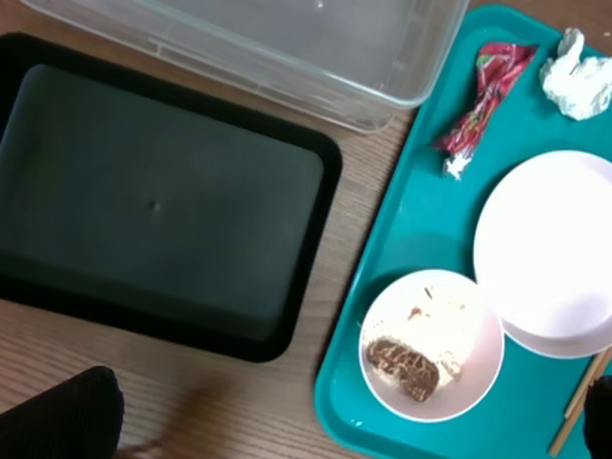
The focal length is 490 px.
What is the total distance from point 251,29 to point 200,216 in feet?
0.534

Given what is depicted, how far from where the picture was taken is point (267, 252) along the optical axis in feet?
1.358

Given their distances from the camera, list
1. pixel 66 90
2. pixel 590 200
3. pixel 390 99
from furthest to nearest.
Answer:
pixel 590 200, pixel 66 90, pixel 390 99

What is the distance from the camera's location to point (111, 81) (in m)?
0.401

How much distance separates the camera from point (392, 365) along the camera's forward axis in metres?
0.401

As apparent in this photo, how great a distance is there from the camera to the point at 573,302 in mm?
431

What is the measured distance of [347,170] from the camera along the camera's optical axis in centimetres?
42.0

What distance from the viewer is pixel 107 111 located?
0.404m

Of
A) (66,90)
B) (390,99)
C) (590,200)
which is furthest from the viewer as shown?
(590,200)

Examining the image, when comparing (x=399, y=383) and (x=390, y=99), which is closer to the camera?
(x=390, y=99)

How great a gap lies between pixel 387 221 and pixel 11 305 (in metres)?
0.305

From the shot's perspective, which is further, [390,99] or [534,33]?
[534,33]

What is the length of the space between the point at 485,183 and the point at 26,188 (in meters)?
0.380

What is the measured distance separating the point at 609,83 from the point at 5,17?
1.652ft

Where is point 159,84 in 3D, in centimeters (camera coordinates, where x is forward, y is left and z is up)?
(40.1, 11.6, 11.6)

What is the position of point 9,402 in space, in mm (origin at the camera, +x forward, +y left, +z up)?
(399, 227, -133)

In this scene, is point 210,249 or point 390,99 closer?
point 390,99

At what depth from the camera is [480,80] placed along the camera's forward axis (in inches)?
16.04

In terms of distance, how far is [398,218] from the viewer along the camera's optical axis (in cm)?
42.4

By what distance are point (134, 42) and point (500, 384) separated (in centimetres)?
42.8

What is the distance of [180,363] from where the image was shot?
40.9 centimetres

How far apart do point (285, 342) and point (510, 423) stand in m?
0.221

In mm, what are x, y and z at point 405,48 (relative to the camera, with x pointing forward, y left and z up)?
(422, -89, 160)
